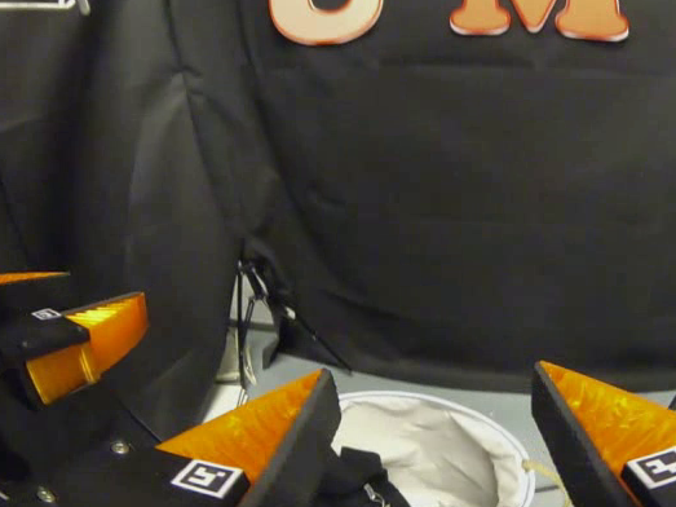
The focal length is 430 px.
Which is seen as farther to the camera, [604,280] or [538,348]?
[538,348]

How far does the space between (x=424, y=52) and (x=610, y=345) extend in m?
1.026

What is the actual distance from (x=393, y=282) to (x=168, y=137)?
29.22 inches

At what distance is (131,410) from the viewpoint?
109.2 centimetres

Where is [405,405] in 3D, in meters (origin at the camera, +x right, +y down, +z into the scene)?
(0.106, 0.314, 0.696)

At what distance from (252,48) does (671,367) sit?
1.603 m

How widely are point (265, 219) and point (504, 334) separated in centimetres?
76.2

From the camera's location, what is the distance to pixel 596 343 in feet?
3.228

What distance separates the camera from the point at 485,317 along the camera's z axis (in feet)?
3.538

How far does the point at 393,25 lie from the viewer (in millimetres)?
784

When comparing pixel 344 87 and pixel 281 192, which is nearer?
pixel 344 87

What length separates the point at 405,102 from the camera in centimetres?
86.8

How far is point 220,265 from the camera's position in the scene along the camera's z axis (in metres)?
1.216

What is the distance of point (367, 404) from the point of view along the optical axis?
2.268 feet

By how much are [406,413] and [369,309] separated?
1.758ft

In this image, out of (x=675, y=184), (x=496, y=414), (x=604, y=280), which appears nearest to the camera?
(x=675, y=184)

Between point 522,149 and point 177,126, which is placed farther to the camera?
point 177,126

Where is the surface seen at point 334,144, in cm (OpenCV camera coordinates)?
(-1.4, -30.0, 98.3)

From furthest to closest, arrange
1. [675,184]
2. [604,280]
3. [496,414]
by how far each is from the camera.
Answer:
[496,414] > [604,280] > [675,184]

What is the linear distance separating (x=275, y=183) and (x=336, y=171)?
0.191 m

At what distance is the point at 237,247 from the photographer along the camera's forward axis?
1.210 meters

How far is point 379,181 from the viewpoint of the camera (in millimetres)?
989

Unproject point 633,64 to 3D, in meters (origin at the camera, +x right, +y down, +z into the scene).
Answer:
(0.619, -0.439, 0.621)
